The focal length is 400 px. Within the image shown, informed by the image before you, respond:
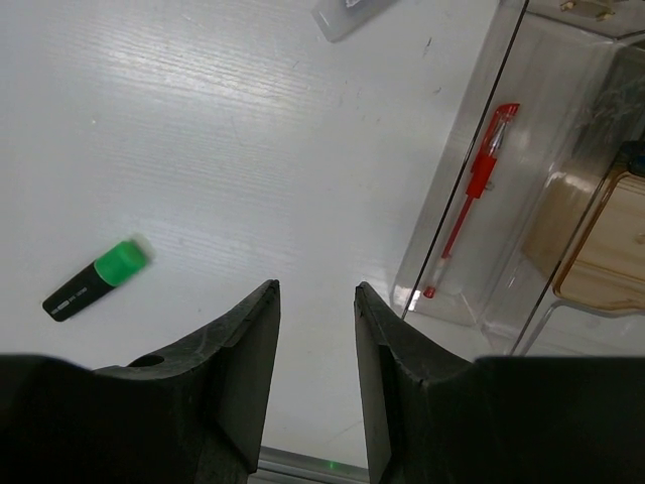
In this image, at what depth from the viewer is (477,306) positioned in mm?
314

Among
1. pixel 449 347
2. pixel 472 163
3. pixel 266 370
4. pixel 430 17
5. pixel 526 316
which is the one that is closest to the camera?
pixel 266 370

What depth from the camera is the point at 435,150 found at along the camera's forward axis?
0.906ft

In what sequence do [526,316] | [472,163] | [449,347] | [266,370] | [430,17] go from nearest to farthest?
[266,370] < [430,17] < [472,163] < [526,316] < [449,347]

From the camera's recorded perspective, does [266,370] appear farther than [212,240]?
No

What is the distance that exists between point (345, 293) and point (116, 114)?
217 millimetres

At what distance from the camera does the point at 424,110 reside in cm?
26.8

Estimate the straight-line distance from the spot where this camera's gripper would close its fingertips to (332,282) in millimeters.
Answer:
168

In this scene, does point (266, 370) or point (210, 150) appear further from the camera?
point (210, 150)

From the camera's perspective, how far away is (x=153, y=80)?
27.4cm

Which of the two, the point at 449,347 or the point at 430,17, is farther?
the point at 449,347

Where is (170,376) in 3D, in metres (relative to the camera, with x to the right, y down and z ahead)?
(-0.025, 0.021, 0.061)

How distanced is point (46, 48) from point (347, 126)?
0.22m

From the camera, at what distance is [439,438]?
4.6 cm

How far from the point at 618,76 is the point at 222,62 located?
0.832 ft

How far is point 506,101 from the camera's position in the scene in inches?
10.28

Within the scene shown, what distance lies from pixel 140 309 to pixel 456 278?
0.27 metres

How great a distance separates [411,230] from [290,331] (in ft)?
0.43

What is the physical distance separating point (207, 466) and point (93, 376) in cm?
4.3

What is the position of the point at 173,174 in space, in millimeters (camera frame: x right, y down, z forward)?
(-119, -48, 296)

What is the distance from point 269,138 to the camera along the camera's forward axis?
0.924 ft

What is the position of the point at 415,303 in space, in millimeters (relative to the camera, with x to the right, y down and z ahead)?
(67, 51, 317)

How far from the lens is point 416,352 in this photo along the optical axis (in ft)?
0.27

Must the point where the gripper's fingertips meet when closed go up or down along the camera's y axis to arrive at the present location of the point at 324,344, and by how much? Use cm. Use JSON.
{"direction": "down", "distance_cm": 7.0}

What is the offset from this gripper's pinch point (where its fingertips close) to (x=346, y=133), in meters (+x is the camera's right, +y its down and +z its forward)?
(0.016, -0.093, 0.127)

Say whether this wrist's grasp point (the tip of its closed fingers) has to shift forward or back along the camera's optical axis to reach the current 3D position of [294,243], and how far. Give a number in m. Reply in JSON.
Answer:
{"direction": "forward", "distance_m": 0.159}

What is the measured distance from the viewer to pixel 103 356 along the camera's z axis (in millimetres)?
361
